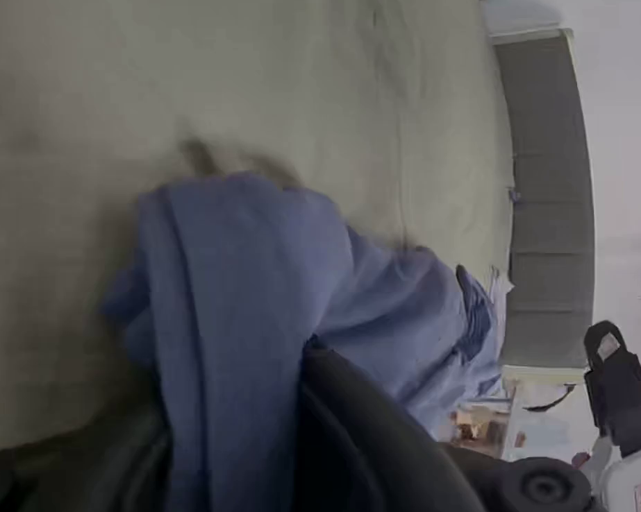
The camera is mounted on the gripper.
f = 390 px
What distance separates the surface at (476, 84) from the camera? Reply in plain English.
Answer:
62.6 cm.
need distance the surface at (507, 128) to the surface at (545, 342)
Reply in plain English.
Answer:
Straight line: 64.1 cm.
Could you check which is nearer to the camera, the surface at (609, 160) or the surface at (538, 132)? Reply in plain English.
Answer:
The surface at (538, 132), it seems.
